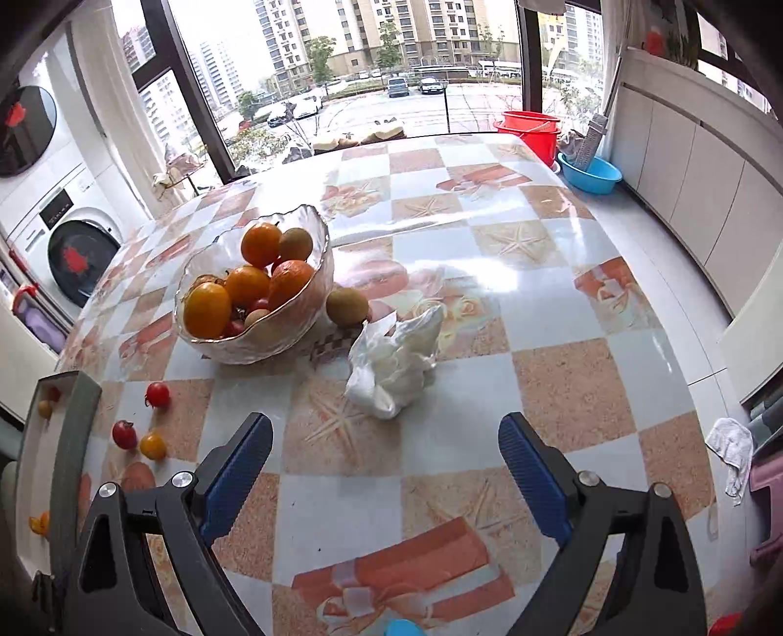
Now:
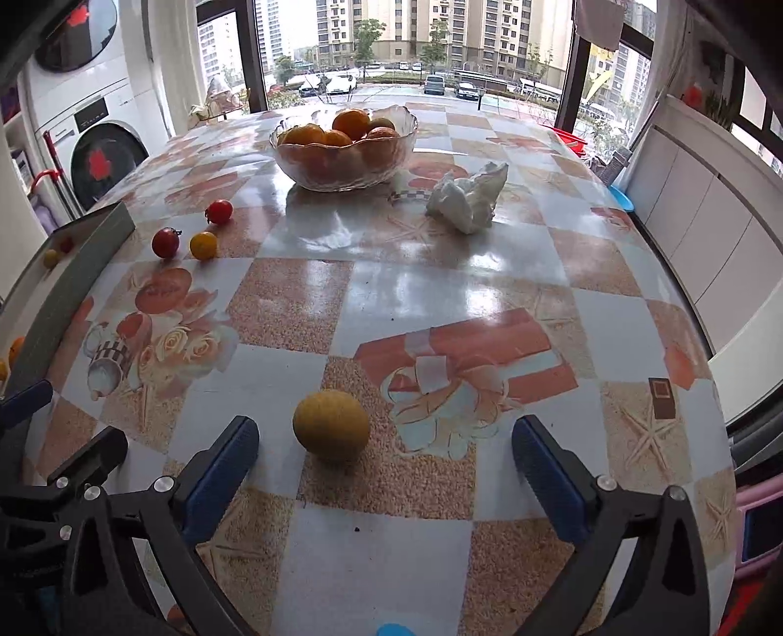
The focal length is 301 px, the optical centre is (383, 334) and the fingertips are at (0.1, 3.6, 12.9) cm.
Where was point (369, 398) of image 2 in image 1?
[309, 619]
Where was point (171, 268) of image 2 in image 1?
[136, 461]
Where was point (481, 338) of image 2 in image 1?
[407, 565]
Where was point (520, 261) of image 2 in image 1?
[468, 437]
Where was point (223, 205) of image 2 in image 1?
[158, 389]
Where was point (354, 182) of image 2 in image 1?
[271, 349]
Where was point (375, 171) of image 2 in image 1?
[289, 329]
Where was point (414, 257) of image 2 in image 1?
[337, 462]
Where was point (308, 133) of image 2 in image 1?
[205, 301]
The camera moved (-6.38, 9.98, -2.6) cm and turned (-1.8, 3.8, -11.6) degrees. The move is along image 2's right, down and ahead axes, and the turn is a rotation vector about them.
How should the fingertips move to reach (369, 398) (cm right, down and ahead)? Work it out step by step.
In image 1: (309, 619)
Lens distortion: too large to triangulate
Depth by eye ~ 12.1 cm
Right of the camera = (x - centre x) * depth / focal length = (369 - 383) * 12.1 / 301 = -0.6 cm
Down from the camera = (y - centre y) * depth / focal length = (398 - 334) * 12.1 / 301 = 2.6 cm
Offset = (right, down, depth) - fingertips = (-0.6, 2.6, 12.1) - (0.1, 3.6, 12.9) = (-0.7, -1.0, -0.8) cm
Between the fingers? maybe
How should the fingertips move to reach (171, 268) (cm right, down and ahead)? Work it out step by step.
In image 1: (136, 461)
Lens distortion: too large to triangulate
Depth by eye ~ 17.4 cm
Right of the camera ~ -15.3 cm
Down from the camera ~ -4.8 cm
Offset = (right, down, depth) - fingertips = (-15.3, -4.8, 17.4) - (0.1, 3.6, 12.9) = (-15.4, -8.4, 4.5) cm
Between the fingers? no
